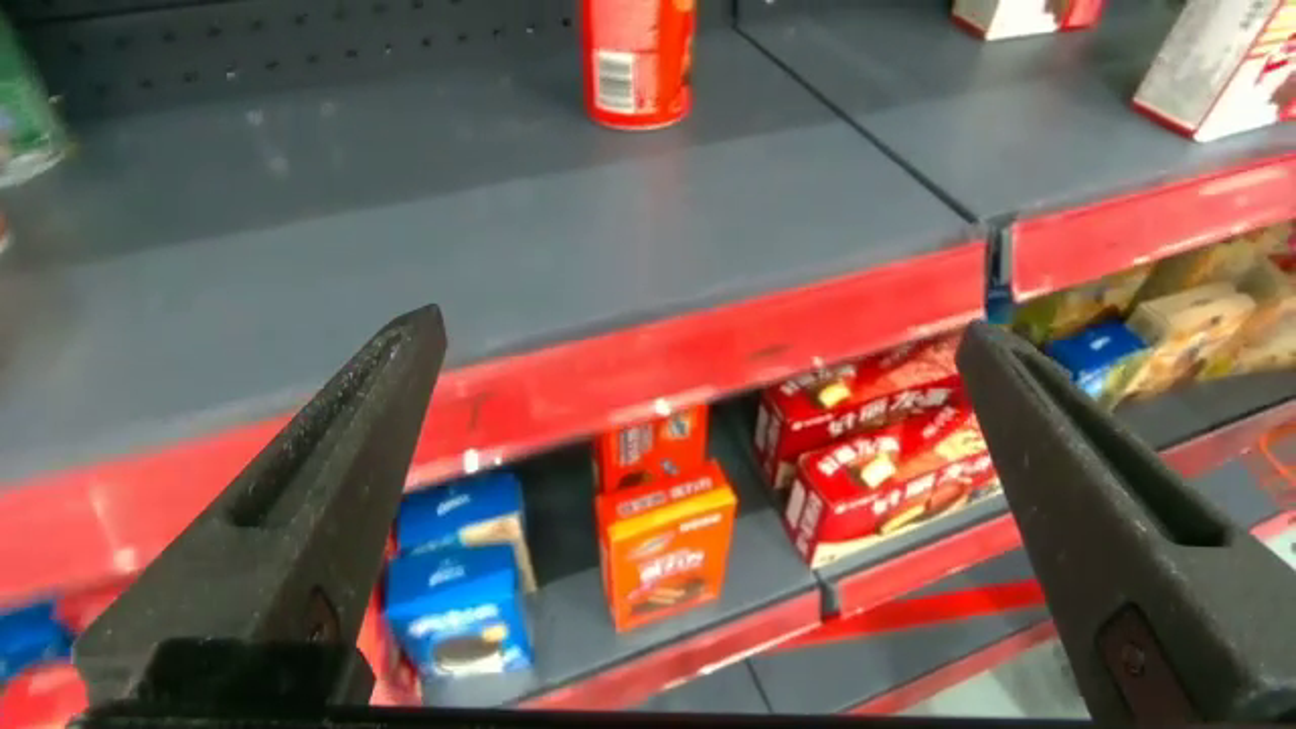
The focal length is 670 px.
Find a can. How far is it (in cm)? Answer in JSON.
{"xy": [618, 57], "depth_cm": 36.9}
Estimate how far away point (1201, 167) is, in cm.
37.7
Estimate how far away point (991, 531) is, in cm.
69.8
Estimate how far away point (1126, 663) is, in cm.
8.2
